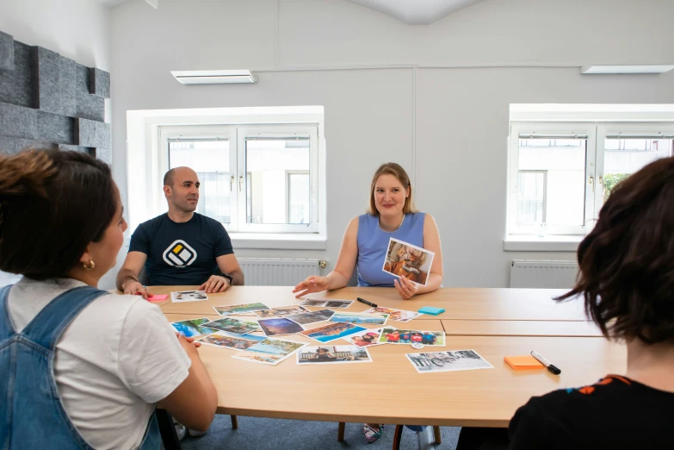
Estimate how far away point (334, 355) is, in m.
1.343
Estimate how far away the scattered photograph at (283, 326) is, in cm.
161.8
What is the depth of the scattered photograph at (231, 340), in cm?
147.8
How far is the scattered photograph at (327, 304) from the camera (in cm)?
198.0
